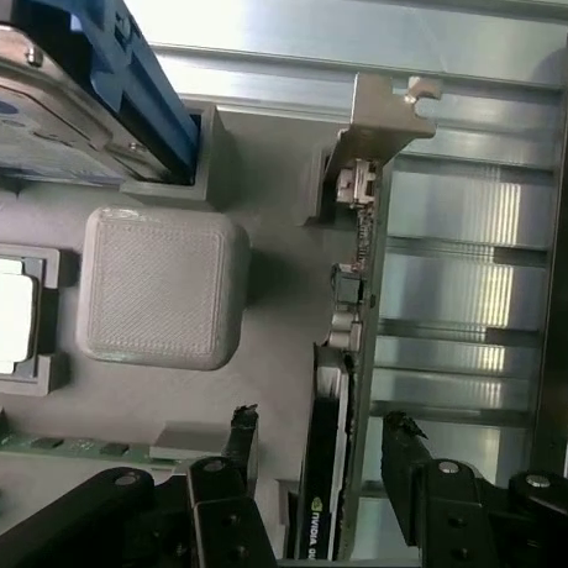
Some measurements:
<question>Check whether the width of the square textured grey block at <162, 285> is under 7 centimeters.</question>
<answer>Yep.</answer>
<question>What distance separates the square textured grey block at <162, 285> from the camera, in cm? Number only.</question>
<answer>8.7</answer>
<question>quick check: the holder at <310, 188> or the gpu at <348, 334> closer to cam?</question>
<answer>gpu</answer>
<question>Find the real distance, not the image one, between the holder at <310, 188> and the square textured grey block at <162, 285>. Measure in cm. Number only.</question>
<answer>11.1</answer>
